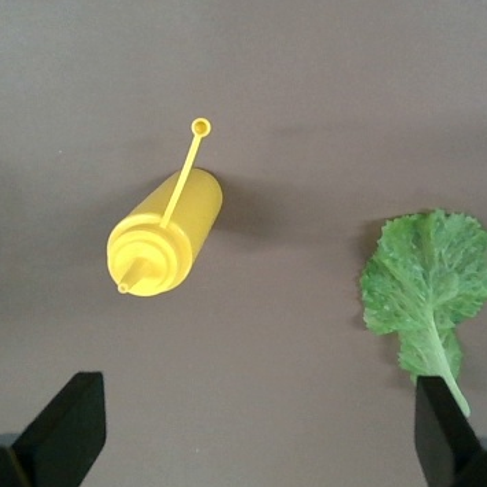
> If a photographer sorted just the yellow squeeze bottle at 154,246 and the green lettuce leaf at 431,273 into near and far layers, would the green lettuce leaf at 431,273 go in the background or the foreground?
The background
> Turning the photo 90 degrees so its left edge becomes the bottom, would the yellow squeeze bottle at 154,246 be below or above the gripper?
Below
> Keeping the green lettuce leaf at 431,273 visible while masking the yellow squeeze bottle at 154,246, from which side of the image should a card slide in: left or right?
Left
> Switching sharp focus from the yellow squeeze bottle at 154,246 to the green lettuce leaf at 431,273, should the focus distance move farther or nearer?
Farther
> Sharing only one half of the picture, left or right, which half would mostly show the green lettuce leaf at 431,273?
Right
